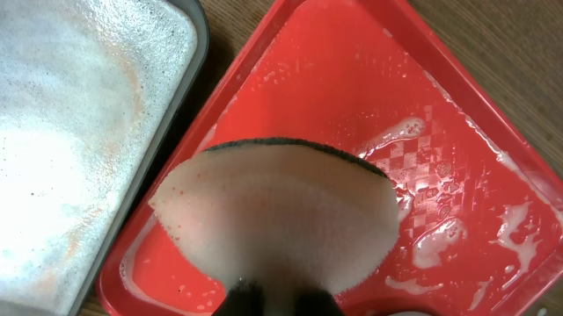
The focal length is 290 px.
(1) What's the range from the camera to the spot at [152, 48]?
A. 46 millimeters
B. 88 millimeters
C. 168 millimeters
Solution: C
(2) What's the range from the camera to the spot at [514, 236]?
A. 433 millimeters
B. 292 millimeters
Solution: B
(3) What's the range from the camera to the spot at [472, 71]?
A. 86 millimeters
B. 220 millimeters
C. 353 millimeters
D. 137 millimeters
Solution: B
(4) What's the range from the camera to the spot at [308, 48]?
A. 106 millimeters
B. 188 millimeters
C. 332 millimeters
D. 60 millimeters
Solution: B
(5) What's the range from the camera to the spot at [473, 197]?
A. 262 millimeters
B. 130 millimeters
Solution: A
